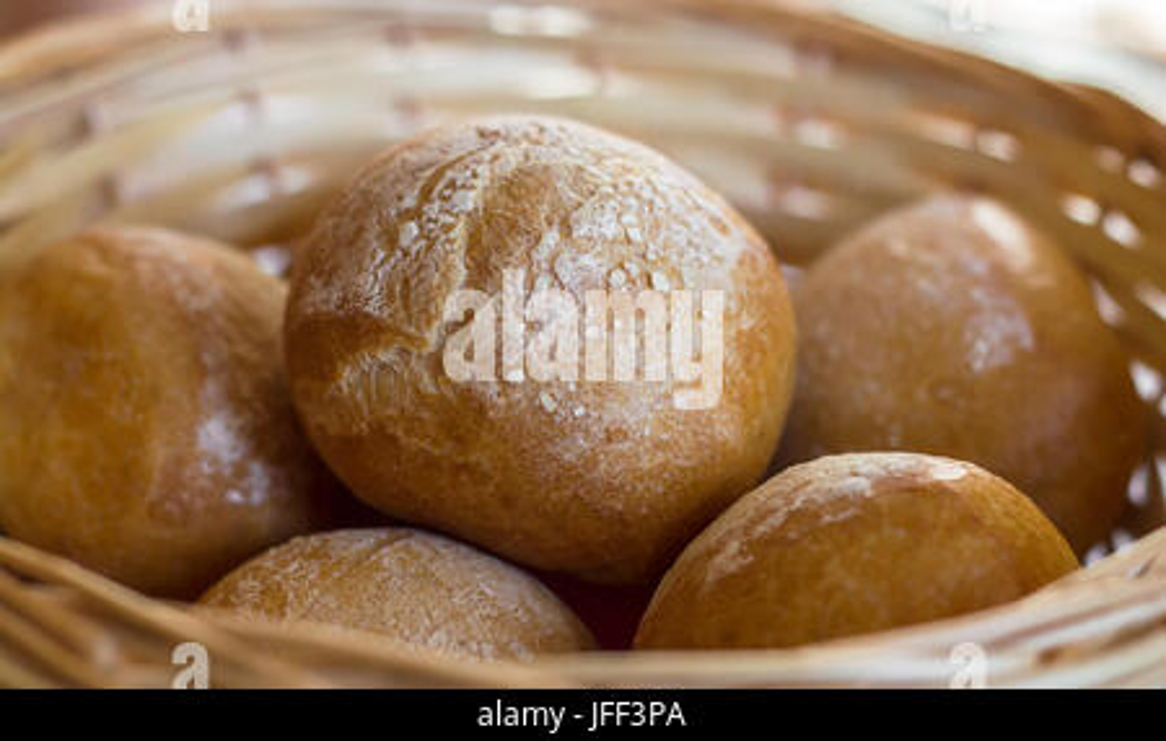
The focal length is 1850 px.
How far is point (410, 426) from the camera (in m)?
0.33
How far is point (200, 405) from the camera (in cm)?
35.3
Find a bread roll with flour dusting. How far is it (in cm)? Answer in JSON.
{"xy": [529, 418], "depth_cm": 31.9}
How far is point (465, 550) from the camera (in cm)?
33.7
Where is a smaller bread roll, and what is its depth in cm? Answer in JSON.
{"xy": [853, 553], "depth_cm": 29.6}
